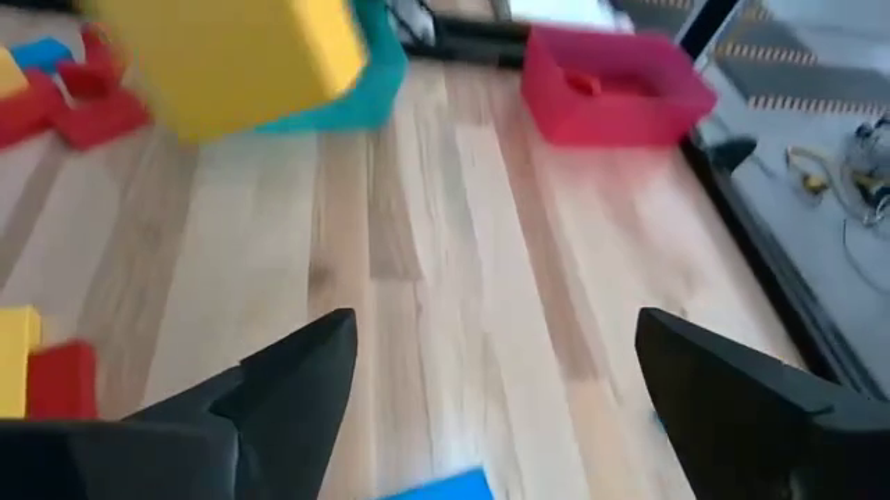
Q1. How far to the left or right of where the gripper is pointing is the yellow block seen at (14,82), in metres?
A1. Roughly 0.335 m to the left.

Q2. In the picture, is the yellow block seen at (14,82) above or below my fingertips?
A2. The yellow block seen at (14,82) appears above the fingertips in the picture.

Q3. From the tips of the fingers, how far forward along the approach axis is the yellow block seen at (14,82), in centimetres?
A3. 25.9 cm forward.

